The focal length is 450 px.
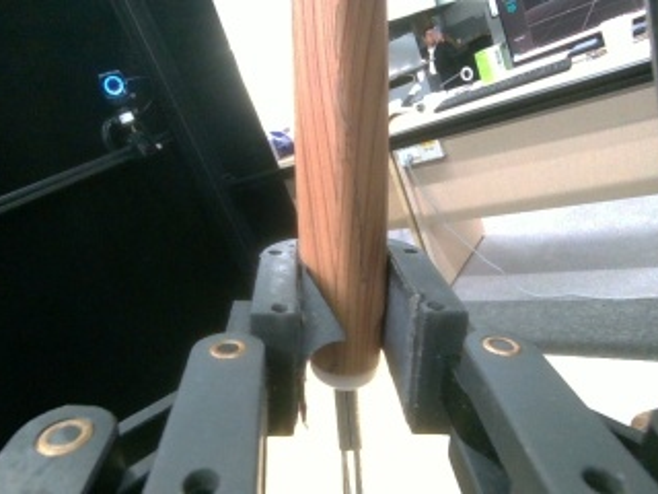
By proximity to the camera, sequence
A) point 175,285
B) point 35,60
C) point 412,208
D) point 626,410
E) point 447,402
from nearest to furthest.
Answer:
point 447,402 < point 626,410 < point 35,60 < point 175,285 < point 412,208

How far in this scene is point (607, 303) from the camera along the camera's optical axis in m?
1.816

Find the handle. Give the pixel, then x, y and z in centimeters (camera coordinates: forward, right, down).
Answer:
(342, 186), at (8.7, 0.2, -1.2)

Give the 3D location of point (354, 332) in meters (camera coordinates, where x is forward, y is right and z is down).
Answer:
(0.095, 0.005, 0.018)

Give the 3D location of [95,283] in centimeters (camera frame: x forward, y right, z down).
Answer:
(131.2, -71.2, 11.0)

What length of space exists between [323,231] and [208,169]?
5.174 ft

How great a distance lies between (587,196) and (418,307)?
188.9 centimetres

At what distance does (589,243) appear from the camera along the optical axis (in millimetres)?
2222

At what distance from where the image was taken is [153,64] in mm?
1443

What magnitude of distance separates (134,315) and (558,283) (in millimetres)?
1752

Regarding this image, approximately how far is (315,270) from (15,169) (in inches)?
55.14

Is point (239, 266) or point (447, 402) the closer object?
point (447, 402)

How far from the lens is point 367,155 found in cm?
8.6

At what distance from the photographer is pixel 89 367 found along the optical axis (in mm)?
1276

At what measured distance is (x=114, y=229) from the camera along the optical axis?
1372 mm

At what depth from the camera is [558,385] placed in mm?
66

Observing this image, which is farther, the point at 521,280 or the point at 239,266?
the point at 521,280

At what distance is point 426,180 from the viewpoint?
6.403 feet
